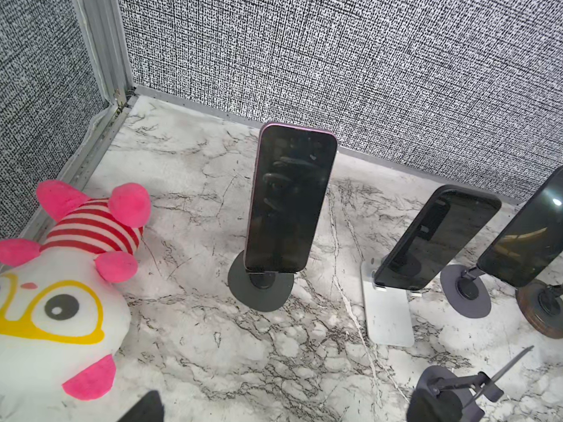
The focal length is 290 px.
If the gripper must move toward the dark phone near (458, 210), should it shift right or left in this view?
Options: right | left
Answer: right
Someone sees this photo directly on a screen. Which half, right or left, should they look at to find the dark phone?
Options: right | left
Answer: right
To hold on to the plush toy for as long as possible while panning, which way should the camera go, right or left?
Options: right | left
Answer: left
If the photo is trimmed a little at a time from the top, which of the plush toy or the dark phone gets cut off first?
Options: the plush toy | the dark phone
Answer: the dark phone
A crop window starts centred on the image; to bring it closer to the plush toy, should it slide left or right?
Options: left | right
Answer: left
